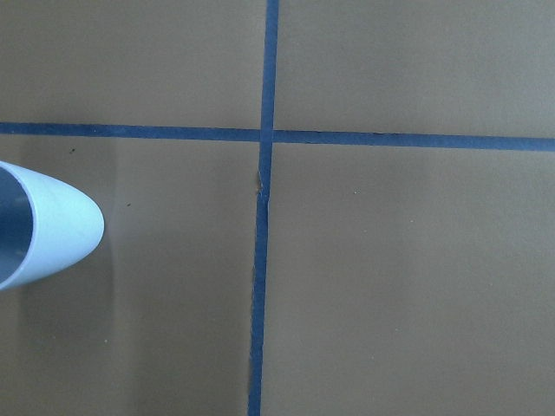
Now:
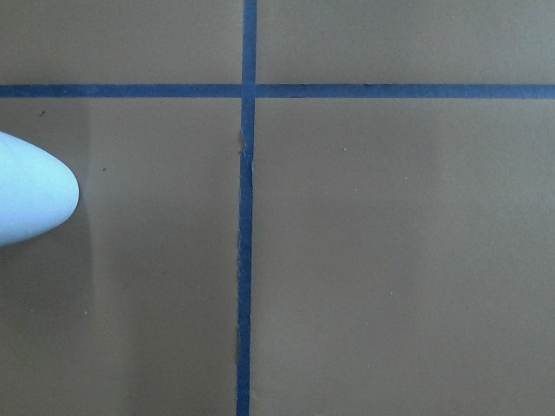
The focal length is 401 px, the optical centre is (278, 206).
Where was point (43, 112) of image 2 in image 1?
[73, 149]
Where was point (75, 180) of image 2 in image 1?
[101, 214]
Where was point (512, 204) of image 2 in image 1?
[510, 247]
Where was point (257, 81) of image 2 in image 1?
[274, 127]
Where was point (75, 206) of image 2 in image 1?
[99, 239]
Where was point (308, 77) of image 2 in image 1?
[322, 125]
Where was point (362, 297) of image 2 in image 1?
[369, 332]
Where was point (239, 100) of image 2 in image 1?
[258, 143]
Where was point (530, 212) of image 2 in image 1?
[527, 256]
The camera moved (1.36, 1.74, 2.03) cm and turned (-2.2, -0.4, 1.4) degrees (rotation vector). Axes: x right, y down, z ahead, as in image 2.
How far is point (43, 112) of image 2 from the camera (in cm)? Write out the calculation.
In image 1: (73, 149)
Lens distortion: small
Without the rotation = (73, 149) rotated by (2.2, 0.4, -1.4) degrees = (74, 138)
Parallax in x = 74 - 43 = 31 px
Pixels from centre = 74 - 278 = -204 px
Depth = (focal length × move right - pixels from centre × move ahead) / parallax = (401 × 1.36 - (-204) × 2.03) / 31 = (545.36 - (-414.12)) / 31 = 959.48 / 31 = 31.0 cm
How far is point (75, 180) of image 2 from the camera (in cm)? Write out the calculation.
In image 1: (101, 214)
Lens distortion: small
Without the rotation = (101, 214) rotated by (2.2, 0.4, -1.4) degrees = (104, 203)
Parallax in x = 104 - 75 = 29 px
Pixels from centre = 104 - 278 = -174 px
Depth = (focal length × move right - pixels from centre × move ahead) / parallax = (401 × 1.36 - (-174) × 2.03) / 29 = (545.36 - (-353.22)) / 29 = 898.58 / 29 = 31.0 cm
